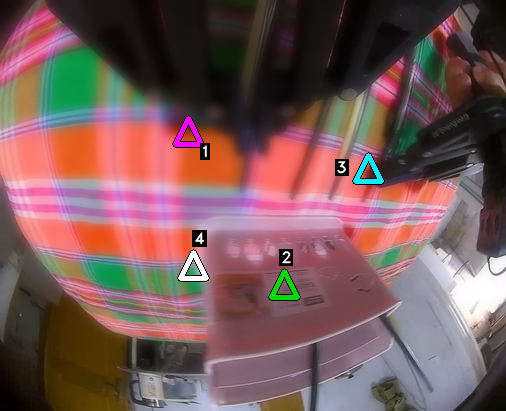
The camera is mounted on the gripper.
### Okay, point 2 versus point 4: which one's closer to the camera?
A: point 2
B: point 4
A

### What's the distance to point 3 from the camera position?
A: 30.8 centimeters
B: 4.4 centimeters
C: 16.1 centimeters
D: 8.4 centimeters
C

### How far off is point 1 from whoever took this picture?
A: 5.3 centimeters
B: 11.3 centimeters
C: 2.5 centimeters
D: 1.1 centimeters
B

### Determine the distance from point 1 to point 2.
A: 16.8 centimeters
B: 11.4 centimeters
B

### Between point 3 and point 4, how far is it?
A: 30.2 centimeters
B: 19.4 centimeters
B

